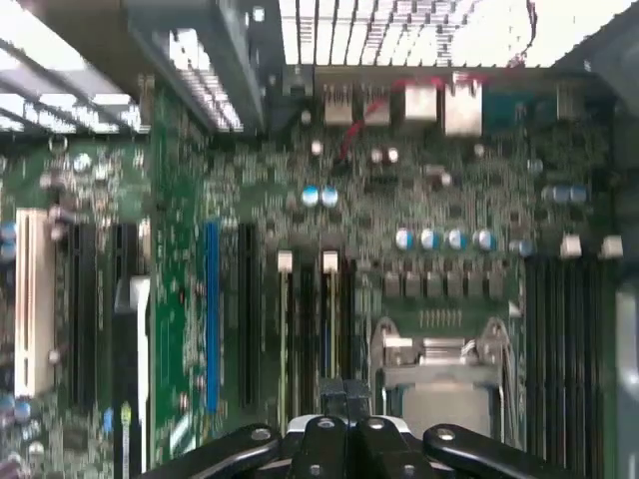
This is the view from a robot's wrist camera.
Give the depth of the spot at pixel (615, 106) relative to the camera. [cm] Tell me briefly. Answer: Somewhere near 19.9cm.
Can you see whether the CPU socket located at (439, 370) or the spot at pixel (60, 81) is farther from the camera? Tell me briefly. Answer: The CPU socket located at (439, 370) is the more distant one.
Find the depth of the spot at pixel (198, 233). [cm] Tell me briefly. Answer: About 17.3cm from the camera.
